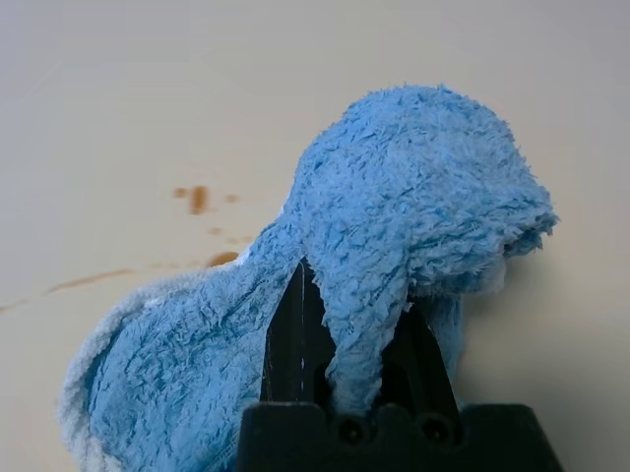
Depth estimate for the spot at x=272, y=210, please. Measure in cm. Answer in a sentence.
It's 16.0 centimeters away.

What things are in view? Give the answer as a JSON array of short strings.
["blue fluffy cloth", "black gripper", "brown stains", "pale surface"]

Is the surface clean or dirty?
Dirty, with brown spots and a streak

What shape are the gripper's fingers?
The gripper's fingers narrow towards their tips.

I'd like the distance from the camera to the rag @ x=394, y=225. Measure in cm. Answer in a sentence.
It's about 7.7 centimeters away.

